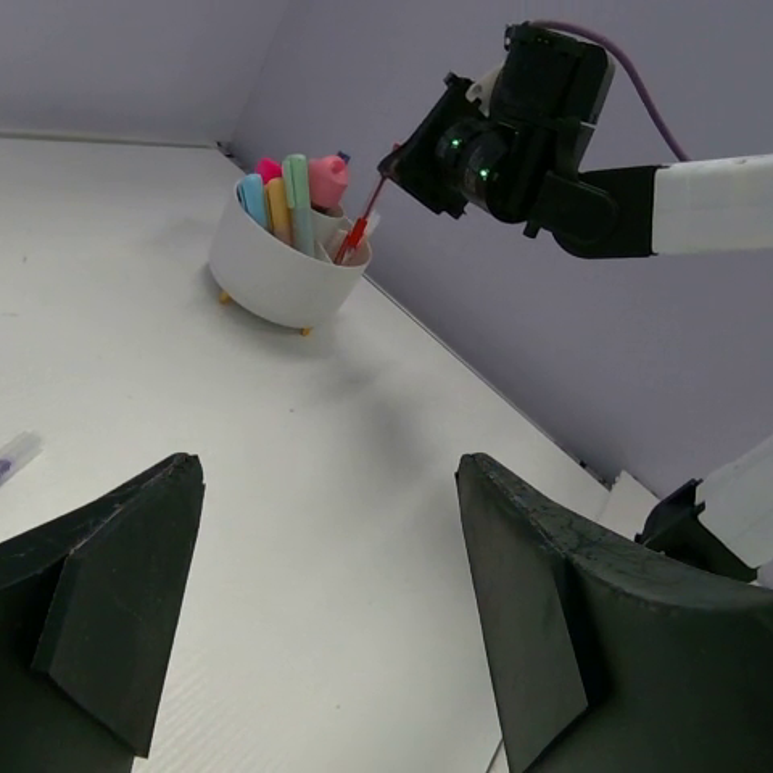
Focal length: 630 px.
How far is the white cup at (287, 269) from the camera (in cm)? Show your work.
Physical size ~ 14.1 cm
Opposite edges: (211, 244), (350, 291)
Apparent size = sqrt((350 - 211)**2 + (291 - 244)**2) = 147 px
Distance = focal length * physical size / apparent size = 630 * 14.1 / 147 = 60.4 cm
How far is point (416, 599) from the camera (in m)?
0.460
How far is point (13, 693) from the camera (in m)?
0.069
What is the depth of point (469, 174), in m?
0.440
